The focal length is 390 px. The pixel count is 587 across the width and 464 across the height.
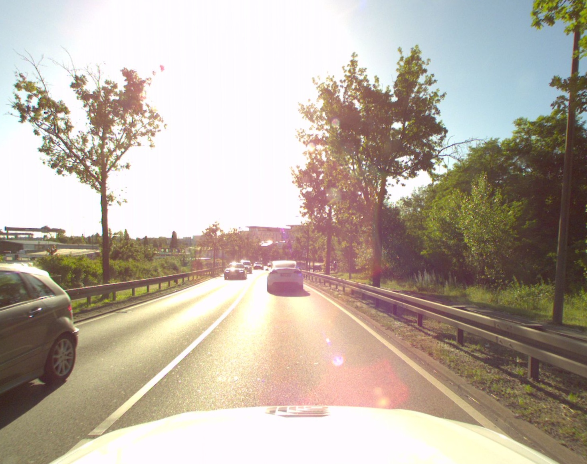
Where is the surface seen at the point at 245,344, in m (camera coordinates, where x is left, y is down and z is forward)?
(0.89, 2.07, 7.07)

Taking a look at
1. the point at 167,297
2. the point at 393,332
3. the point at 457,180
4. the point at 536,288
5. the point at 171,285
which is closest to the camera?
the point at 393,332

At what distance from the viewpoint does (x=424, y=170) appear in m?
14.8

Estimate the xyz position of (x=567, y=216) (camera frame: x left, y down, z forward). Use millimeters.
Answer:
(-6679, -370, 9531)

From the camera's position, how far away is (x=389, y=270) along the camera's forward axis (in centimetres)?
3166

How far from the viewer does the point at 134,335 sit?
815 centimetres

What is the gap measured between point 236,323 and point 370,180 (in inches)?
336

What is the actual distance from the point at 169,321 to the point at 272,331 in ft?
10.8

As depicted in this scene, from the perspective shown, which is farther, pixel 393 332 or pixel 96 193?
pixel 96 193

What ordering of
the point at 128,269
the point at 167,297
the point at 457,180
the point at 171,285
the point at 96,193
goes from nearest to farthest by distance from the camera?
the point at 96,193, the point at 167,297, the point at 171,285, the point at 128,269, the point at 457,180

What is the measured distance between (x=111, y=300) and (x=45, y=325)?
994 centimetres

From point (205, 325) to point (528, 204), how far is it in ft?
85.6

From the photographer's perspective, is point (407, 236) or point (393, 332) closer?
point (393, 332)

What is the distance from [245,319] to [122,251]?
81.8 ft

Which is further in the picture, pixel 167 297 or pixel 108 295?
pixel 167 297

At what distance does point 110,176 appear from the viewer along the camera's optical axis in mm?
15664

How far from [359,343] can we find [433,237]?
1011 inches

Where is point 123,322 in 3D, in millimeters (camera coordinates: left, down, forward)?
(4415, 2328, 9887)

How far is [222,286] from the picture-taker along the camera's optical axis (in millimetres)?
24296

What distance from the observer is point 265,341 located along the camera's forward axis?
729cm

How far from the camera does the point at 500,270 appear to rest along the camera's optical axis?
19410 mm

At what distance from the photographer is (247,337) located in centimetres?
781

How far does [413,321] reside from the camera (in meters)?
9.03
